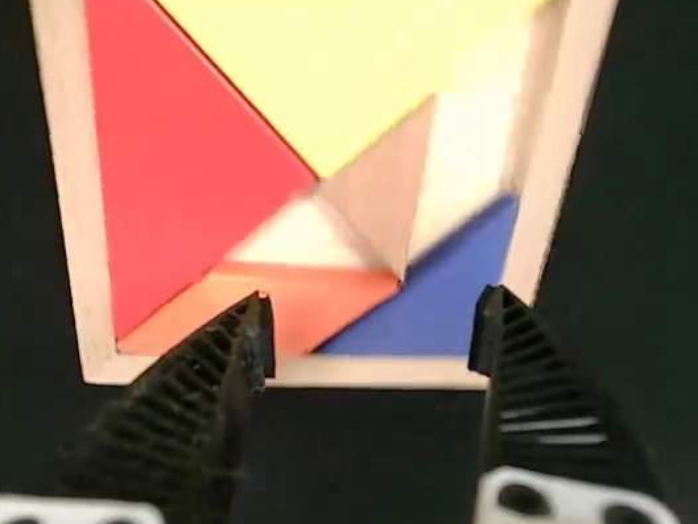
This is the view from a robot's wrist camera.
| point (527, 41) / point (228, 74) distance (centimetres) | 7.0 |
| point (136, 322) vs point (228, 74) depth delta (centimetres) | 2.8 |
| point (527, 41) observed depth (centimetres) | 14.1 |
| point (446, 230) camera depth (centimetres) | 16.4 |
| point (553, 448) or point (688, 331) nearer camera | point (553, 448) |
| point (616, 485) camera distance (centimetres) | 8.2 |
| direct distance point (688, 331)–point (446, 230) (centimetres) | 9.7 |
